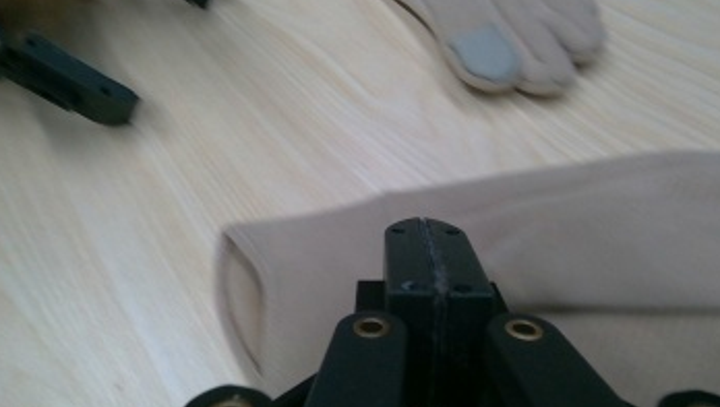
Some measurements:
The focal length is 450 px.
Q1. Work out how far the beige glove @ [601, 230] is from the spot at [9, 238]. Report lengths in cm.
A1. approximately 22.0cm

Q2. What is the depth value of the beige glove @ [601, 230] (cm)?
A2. approximately 15.0cm

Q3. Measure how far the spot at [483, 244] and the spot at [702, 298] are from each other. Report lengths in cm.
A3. approximately 6.4cm

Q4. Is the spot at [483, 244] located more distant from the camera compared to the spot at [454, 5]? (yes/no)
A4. no

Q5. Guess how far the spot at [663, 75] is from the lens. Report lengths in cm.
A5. approximately 18.6cm

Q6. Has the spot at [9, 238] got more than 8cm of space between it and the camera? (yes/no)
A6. yes

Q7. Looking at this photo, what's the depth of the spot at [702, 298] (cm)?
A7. approximately 12.4cm

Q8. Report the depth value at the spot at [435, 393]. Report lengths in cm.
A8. approximately 7.5cm

